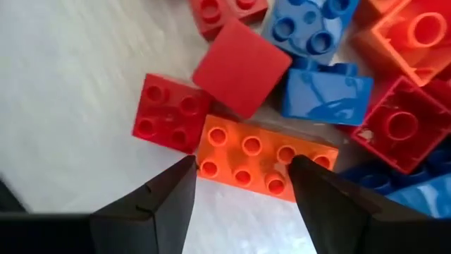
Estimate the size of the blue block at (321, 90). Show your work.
Actual size ≈ 3.0 cm
Edges: (287, 85), (369, 97)
Size in the image = sqrt((369 - 287)^2 + (97 - 85)^2) = 83 px
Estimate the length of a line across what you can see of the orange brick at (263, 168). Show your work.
Actual size ≈ 3.0 cm
Edges: (257, 192), (273, 132)
Size in the image = sqrt((273 - 257)^2 + (192 - 132)^2) = 62 px
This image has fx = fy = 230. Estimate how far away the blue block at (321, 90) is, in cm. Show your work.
Distance = focal length * actual size / size in the image = 230 * 3.0 / 83 = 8.3 cm
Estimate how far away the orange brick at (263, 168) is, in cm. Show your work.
Distance = focal length * actual size / size in the image = 230 * 3.0 / 62 = 11.1 cm
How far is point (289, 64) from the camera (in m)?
0.085
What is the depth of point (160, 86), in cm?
9.9
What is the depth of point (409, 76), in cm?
8.9
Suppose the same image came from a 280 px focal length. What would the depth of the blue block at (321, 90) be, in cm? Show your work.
Distance = focal length * actual size / size in the image = 280 * 3.0 / 83 = 10.1 cm
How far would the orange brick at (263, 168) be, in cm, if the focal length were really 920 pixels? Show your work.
Distance = focal length * actual size / size in the image = 920 * 3.0 / 62 = 44.5 cm
